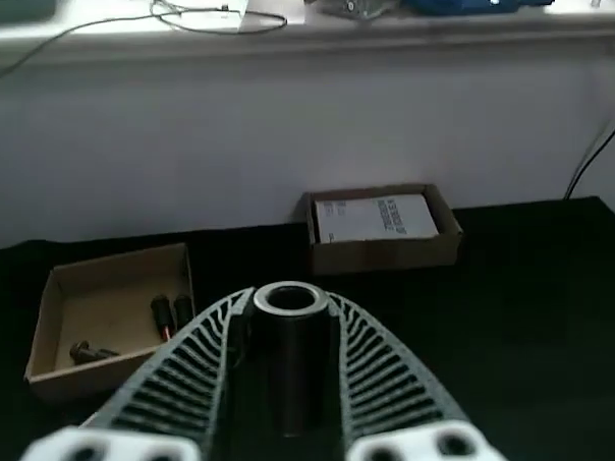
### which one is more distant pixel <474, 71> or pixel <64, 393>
Pixel <474, 71>.

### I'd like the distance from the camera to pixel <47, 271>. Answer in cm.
60.4 cm.

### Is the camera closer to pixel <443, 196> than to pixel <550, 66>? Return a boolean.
False

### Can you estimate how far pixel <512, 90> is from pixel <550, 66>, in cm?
4.8 cm.

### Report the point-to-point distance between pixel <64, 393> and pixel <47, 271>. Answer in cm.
21.4 cm.

